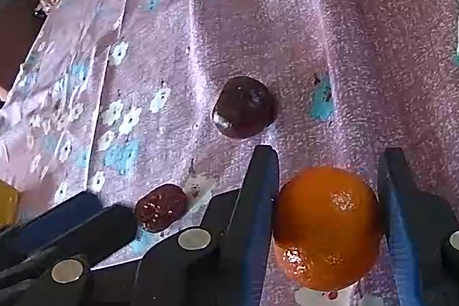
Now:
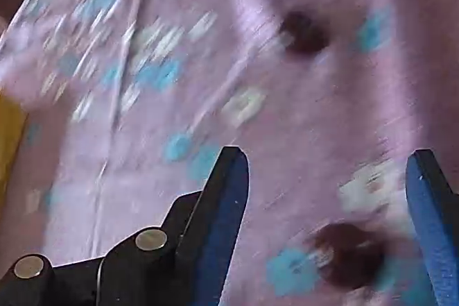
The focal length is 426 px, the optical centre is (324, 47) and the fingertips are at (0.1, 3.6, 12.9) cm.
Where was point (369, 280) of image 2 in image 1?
out of view
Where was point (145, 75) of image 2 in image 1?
[112, 156]
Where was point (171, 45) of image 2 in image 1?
[133, 122]
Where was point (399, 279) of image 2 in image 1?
out of view
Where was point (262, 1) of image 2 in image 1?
[210, 68]
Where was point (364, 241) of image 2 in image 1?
out of view
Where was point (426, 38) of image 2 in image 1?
[384, 101]
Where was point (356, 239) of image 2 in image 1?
out of view
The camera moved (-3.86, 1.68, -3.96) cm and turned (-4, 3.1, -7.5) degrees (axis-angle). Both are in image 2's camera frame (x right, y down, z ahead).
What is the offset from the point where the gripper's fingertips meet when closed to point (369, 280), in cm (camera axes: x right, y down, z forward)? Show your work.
Match in image 1: out of view, so can't triangulate
Depth by eye ≈ 14.8 cm
Right of the camera ≈ 1.8 cm
Down from the camera ≈ 9.1 cm
Offset = (right, down, depth) - fingertips = (1.8, 9.1, 14.8) - (0.1, 3.6, 12.9) = (1.7, 5.5, 1.9) cm
Between the fingers? no
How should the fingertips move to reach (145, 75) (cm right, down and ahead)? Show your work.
Match in image 1: (112, 156)
Lens distortion: too large to triangulate
Depth by eye ≈ 31.1 cm
Right of the camera ≈ -13.9 cm
Down from the camera ≈ 2.2 cm
Offset = (right, down, depth) - fingertips = (-13.9, 2.2, 31.1) - (0.1, 3.6, 12.9) = (-14.0, -1.4, 18.2) cm
Between the fingers? no
